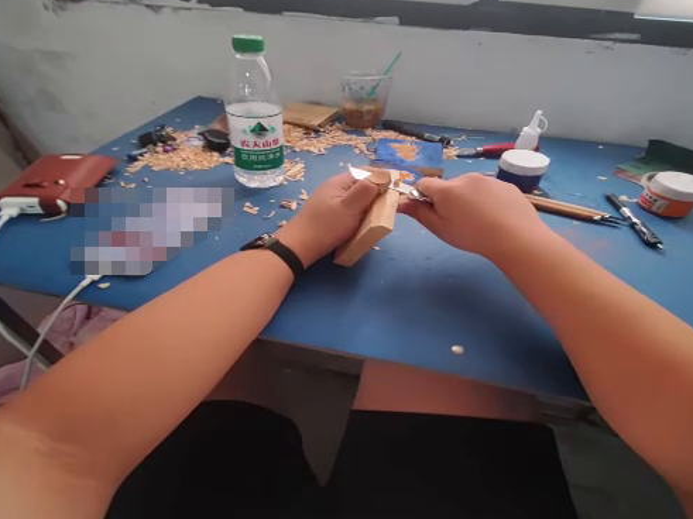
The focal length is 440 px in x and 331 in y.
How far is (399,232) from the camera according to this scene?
485 mm

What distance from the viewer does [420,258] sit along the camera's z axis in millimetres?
459

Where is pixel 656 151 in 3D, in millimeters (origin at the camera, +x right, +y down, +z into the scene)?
(507, -233, 677)

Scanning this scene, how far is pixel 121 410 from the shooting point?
0.29 meters

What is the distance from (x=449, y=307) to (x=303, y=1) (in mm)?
692

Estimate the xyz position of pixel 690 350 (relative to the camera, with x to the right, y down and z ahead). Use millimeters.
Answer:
(219, 76, 282)

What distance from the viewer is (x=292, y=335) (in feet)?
1.24

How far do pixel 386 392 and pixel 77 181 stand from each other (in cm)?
48.6

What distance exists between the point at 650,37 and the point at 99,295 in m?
0.86

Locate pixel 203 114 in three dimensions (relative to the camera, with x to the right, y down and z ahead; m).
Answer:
(-0.259, -0.349, 0.772)

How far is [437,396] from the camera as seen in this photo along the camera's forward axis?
0.48 meters

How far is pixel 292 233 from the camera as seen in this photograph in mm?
391

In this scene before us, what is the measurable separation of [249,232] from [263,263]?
0.457 feet

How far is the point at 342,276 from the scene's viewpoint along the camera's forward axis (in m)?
0.43

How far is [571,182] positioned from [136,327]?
59.2 cm

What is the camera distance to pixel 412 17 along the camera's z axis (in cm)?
64.5

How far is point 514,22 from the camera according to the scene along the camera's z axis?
2.027ft

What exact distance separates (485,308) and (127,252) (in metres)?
0.37
